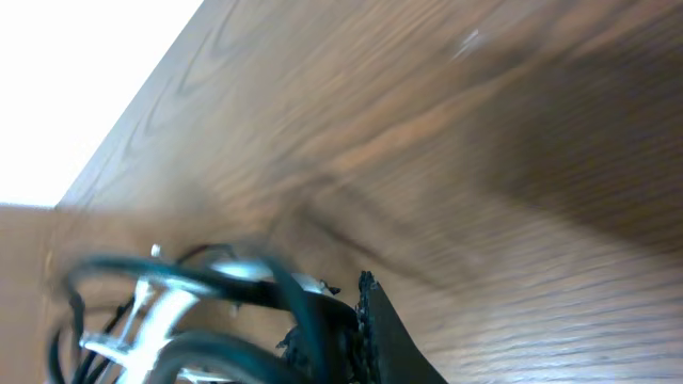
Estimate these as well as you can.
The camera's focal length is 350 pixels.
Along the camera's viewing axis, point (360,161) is 25cm out.
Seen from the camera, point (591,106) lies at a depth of 16cm.
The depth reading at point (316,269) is 26cm.
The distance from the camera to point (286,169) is 30cm.
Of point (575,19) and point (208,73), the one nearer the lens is point (575,19).
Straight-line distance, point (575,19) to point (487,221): 11cm.
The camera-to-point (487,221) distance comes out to 18cm.
